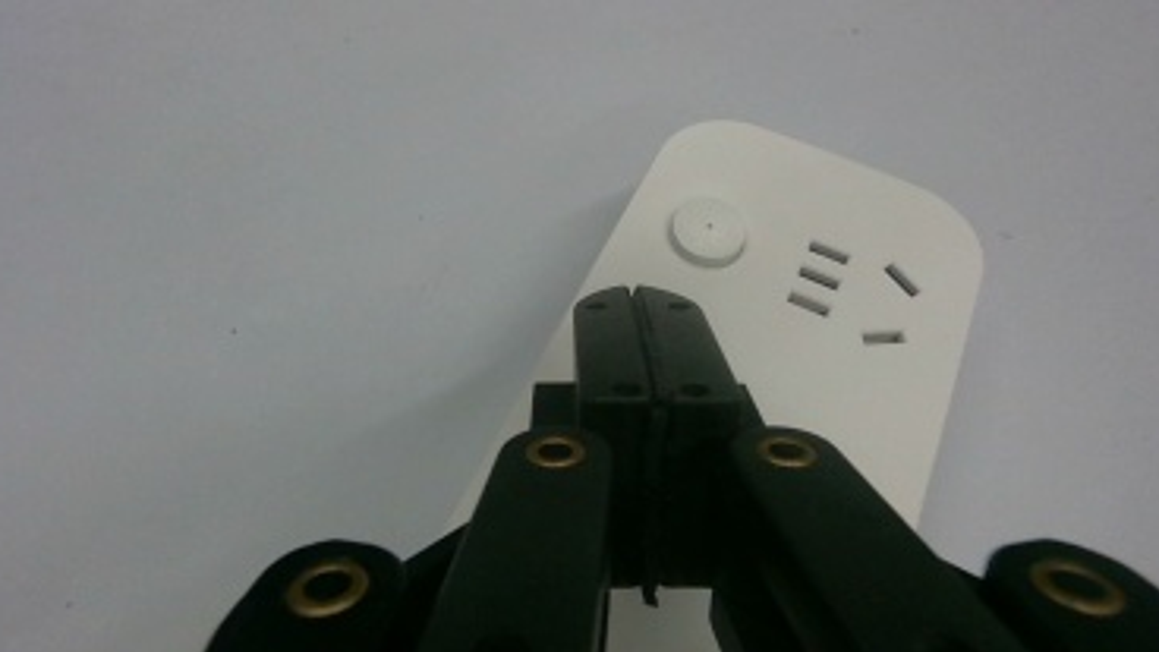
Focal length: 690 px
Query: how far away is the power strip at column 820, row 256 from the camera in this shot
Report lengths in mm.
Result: 134 millimeters.
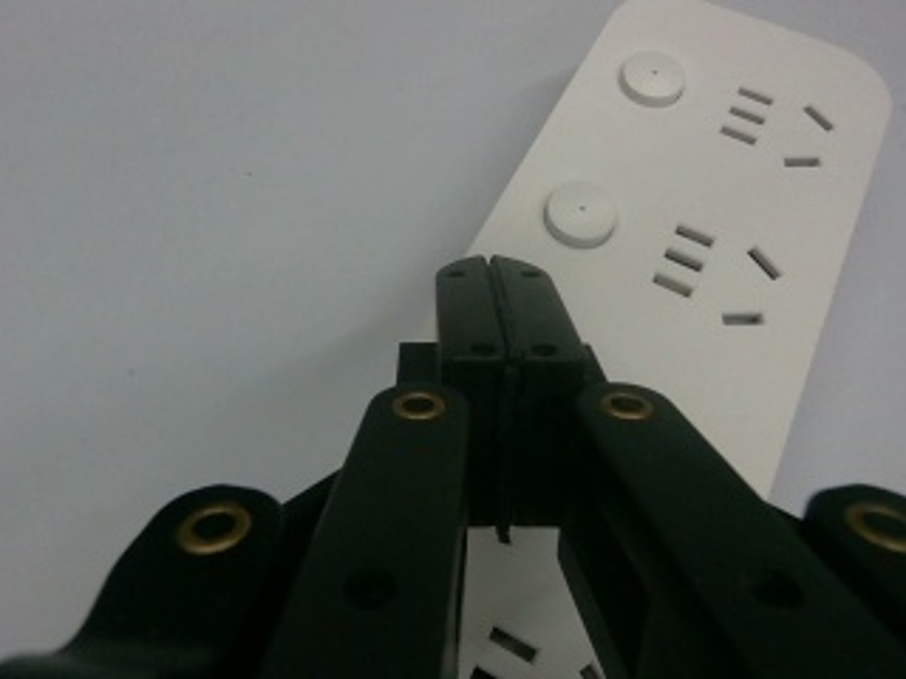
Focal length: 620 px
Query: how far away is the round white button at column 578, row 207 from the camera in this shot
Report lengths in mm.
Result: 129 millimeters.
